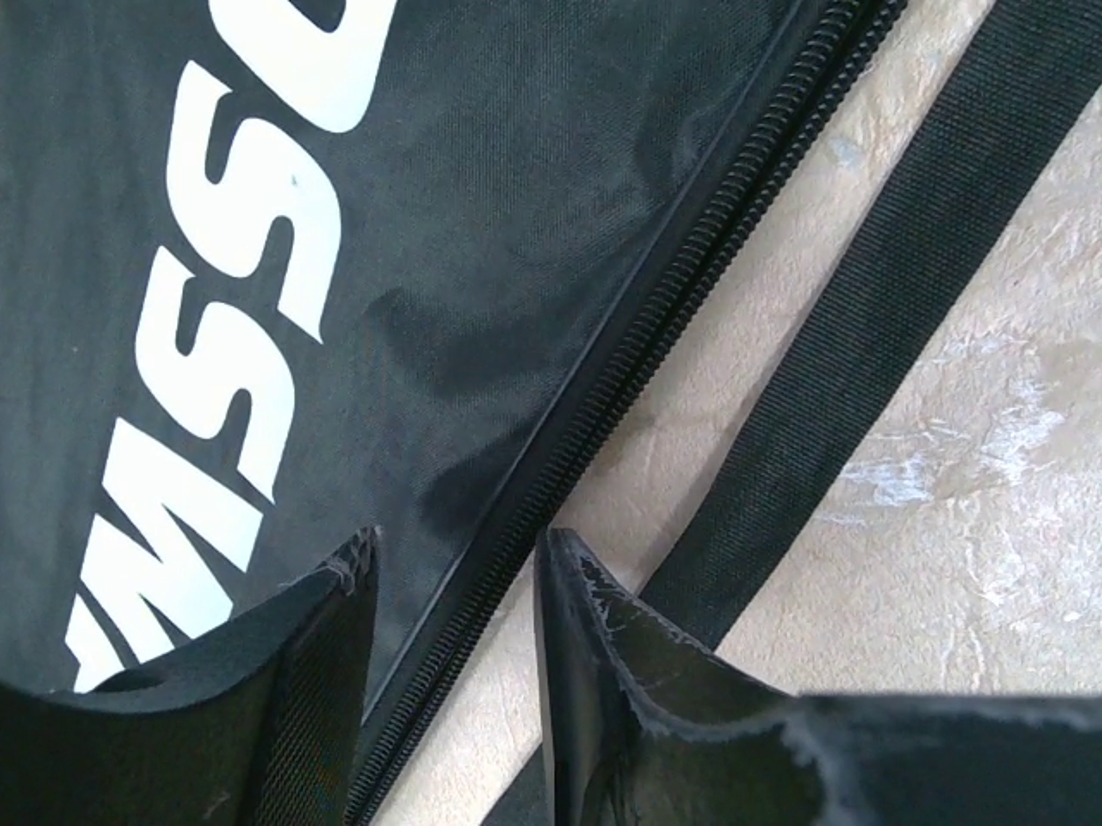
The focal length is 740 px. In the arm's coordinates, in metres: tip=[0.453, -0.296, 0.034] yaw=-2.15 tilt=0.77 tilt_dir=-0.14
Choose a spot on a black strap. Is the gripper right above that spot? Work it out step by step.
Black strap: at (906, 293)
Spot straight below the gripper: (487, 534)
Offset right in the image ≈ 0.076 m
Offset up in the image ≈ 0.051 m
Image right, in the arm's axes = (cos(yaw), sin(yaw)) = (cos(-2.15), sin(-2.15)) = (-0.547, -0.837)
Image up, in the arm's axes = (-sin(yaw), cos(yaw)) = (0.837, -0.547)
Move = offset right × image right + offset up × image up = 0.076 × (-0.547, -0.837) + 0.051 × (0.837, -0.547) = (0.001, -0.092) m
Goal = tip + move = (0.453, -0.296) + (0.001, -0.092) = (0.454, -0.388) m
Distance to move = √(0.001² + (-0.092)²) = 0.092 m
Lined up (within 0.02 m)? 0.092 ≥ 0.02, so no
